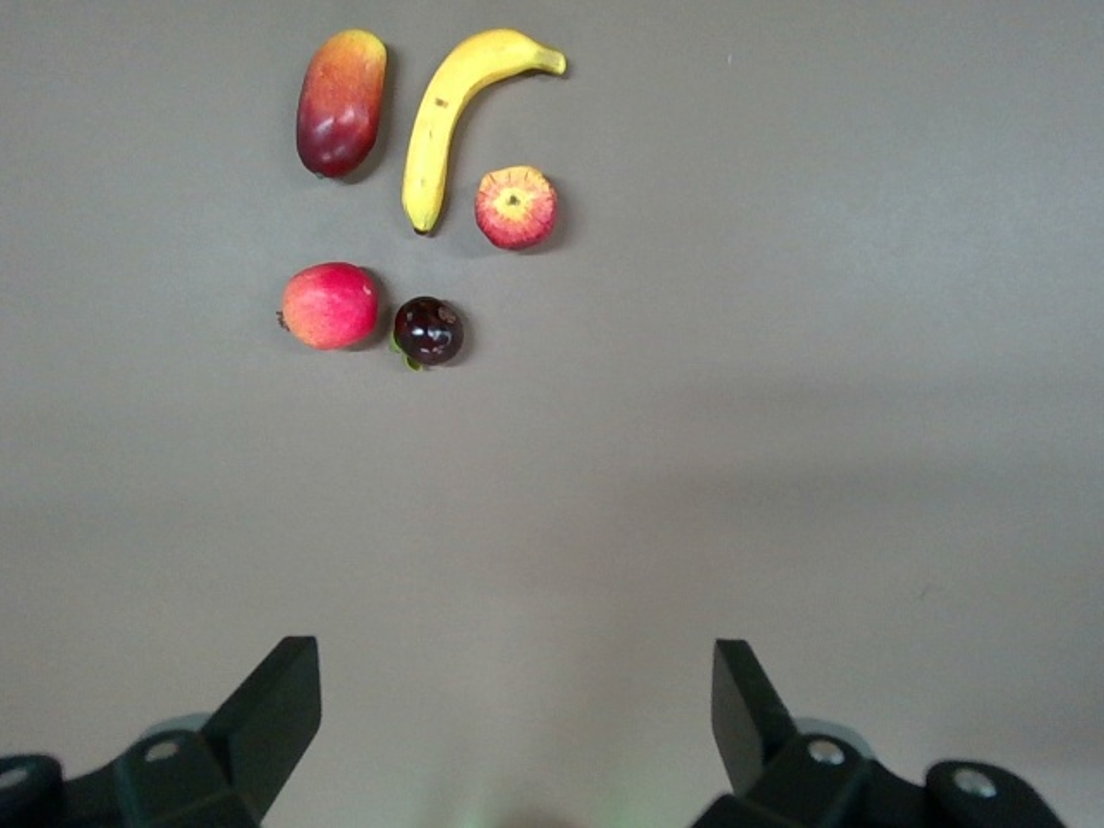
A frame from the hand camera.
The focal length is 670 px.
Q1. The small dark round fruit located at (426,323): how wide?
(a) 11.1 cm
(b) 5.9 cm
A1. b

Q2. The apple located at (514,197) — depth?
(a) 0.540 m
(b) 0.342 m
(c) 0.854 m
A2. a

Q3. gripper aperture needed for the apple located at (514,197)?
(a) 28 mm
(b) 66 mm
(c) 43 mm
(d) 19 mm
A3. b

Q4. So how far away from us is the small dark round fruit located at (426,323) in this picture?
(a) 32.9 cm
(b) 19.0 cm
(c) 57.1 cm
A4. c

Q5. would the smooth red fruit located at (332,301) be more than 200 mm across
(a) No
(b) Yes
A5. a

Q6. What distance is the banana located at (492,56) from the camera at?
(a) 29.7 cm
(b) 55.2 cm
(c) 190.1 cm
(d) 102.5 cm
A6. b

